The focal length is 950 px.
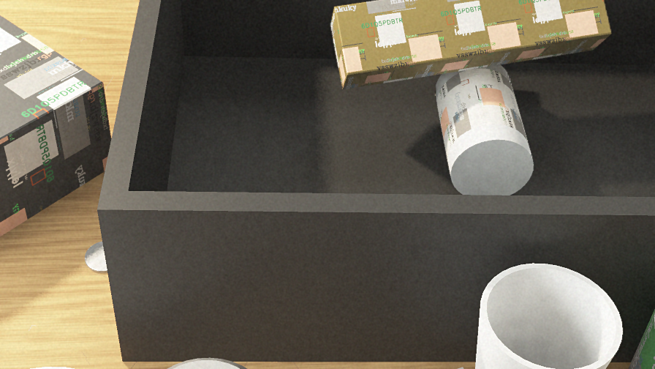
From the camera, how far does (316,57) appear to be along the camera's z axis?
29.29 inches

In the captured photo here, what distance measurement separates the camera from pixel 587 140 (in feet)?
2.256

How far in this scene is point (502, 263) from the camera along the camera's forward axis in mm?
486

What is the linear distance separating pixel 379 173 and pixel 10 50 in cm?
25.7

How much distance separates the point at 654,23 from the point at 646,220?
316 millimetres

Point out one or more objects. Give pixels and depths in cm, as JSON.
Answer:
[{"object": "box", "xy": [457, 35], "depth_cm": 61.9}, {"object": "bottle", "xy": [483, 132], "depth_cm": 60.7}]

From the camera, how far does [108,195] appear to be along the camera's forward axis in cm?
45.7

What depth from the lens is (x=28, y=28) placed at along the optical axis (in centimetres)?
76.1

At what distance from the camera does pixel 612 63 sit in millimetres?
758

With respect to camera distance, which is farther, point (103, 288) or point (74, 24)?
point (74, 24)

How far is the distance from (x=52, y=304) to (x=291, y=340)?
14.7cm

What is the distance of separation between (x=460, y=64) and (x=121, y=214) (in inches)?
10.94

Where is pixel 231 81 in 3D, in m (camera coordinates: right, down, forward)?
(-0.073, -0.078, 0.718)

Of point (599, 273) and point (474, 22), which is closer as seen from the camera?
point (599, 273)

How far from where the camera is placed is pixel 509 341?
50.0 cm

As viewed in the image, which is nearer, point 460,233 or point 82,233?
point 460,233

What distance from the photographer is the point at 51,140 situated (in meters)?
0.589

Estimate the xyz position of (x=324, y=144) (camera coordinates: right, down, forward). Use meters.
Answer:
(-0.002, -0.028, 0.670)
